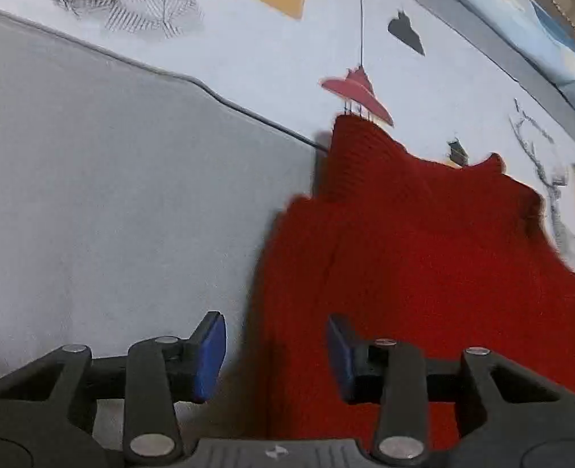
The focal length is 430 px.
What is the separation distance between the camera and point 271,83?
31.3cm

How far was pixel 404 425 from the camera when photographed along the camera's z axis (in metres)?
0.07

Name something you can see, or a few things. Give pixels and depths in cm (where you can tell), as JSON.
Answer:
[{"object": "small red knitted garment", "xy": [416, 249]}, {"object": "grey blanket", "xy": [6, 179], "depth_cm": 19.4}, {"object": "light blue folded quilt", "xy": [547, 27]}]

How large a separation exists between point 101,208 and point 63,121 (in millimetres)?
60

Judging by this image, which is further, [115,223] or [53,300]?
[115,223]

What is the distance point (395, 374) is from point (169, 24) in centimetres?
29.0

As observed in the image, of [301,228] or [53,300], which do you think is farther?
[301,228]

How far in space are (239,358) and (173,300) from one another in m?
0.05

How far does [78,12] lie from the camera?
24.3cm

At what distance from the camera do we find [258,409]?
226mm

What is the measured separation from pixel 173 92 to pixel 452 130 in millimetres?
310

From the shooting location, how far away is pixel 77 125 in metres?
0.23

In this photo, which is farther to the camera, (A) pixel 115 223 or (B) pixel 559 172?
(B) pixel 559 172

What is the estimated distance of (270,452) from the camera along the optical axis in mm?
61

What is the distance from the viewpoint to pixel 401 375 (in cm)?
8.8

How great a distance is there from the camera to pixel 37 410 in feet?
0.21

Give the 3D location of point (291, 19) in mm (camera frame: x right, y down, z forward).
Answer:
(4, -195, 351)

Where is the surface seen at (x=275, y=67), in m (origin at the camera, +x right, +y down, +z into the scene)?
(-0.009, -0.133, 0.321)
